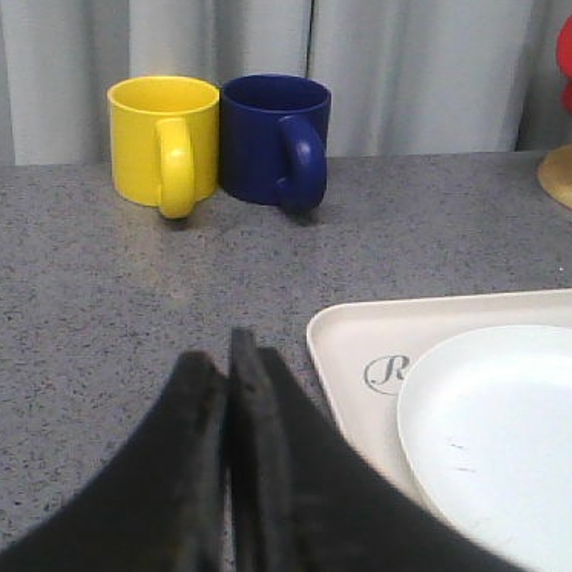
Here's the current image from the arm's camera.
- Across, is the yellow mug at pixel column 164, row 115 bigger than 0.11 m?
[A] No [B] Yes
- [A] No
- Which of these two is further from the camera: the plate at pixel column 558, row 445, the blue mug at pixel column 273, row 115?
[A] the plate [B] the blue mug
- [B] the blue mug
- Give the depth of the yellow mug at pixel column 164, row 115 relative to the camera.
[A] 1.105 m [B] 0.561 m
- [B] 0.561 m
